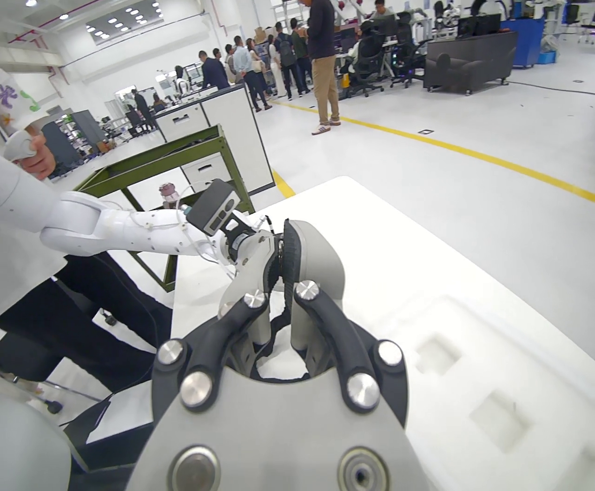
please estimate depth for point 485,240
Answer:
Point 485,240 lies at roughly 112.6 cm from the camera.
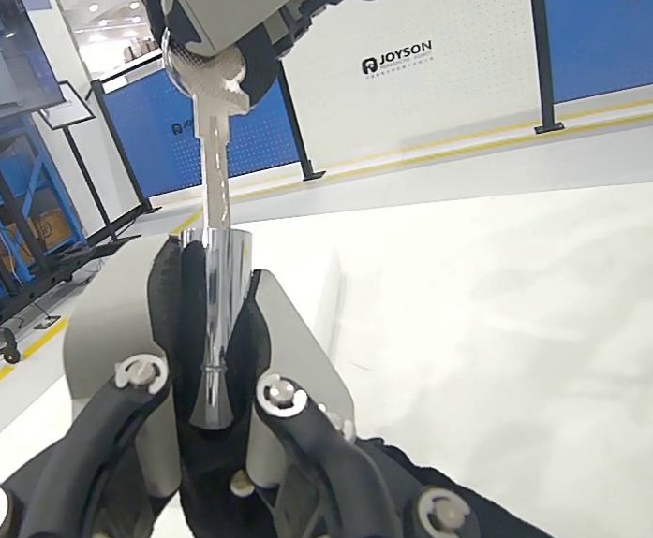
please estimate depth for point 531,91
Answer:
Point 531,91 lies at roughly 284.3 cm from the camera.
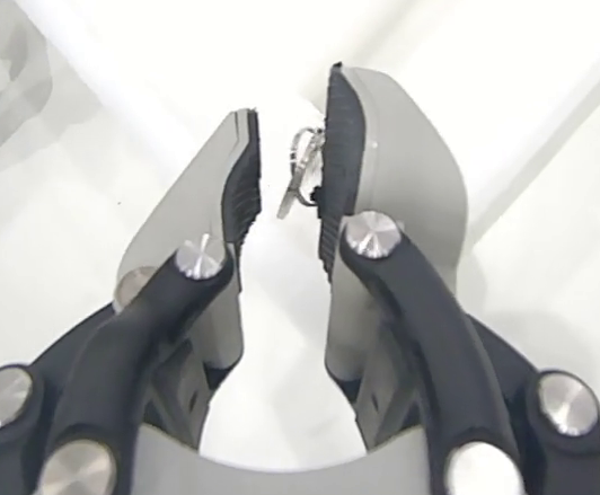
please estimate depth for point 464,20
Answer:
Point 464,20 lies at roughly 16.2 cm from the camera.
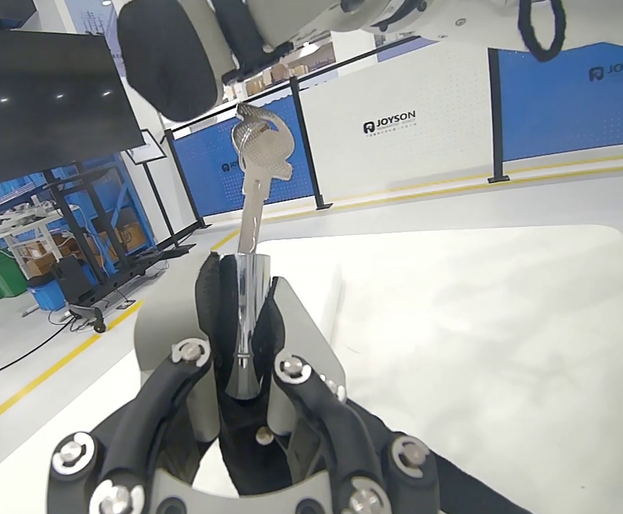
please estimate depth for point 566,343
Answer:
Point 566,343 lies at roughly 32.5 cm from the camera.
